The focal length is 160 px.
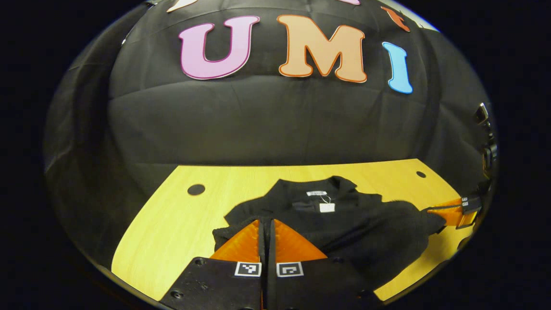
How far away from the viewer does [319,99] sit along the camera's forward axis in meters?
0.461

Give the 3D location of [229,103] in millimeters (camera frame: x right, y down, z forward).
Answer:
(-144, -185, 441)

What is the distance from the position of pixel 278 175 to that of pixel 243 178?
0.346 ft

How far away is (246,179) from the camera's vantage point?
42.5 cm

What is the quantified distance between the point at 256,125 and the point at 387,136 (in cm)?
55.4

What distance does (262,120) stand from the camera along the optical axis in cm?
47.7

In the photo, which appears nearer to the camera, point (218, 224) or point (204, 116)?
point (218, 224)

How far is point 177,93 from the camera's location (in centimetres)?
39.7

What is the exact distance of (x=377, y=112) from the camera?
48.0 centimetres

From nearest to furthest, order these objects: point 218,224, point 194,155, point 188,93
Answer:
1. point 218,224
2. point 188,93
3. point 194,155

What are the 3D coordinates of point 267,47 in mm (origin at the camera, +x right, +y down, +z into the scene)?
(-21, -387, 371)

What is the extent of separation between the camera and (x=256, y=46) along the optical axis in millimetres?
365

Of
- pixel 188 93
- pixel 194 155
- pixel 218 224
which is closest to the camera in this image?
pixel 218 224

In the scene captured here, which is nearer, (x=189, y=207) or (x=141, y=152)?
(x=189, y=207)

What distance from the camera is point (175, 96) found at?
15.77 inches

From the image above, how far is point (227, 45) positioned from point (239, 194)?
1.697ft

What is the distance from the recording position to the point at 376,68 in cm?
40.1

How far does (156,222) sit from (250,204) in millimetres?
234

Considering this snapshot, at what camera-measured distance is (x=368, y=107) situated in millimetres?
470

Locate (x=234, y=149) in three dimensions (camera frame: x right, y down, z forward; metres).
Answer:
(-0.139, -0.022, 0.506)

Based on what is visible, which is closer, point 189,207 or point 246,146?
point 189,207

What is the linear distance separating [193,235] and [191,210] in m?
0.083

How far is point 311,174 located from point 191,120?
449 mm
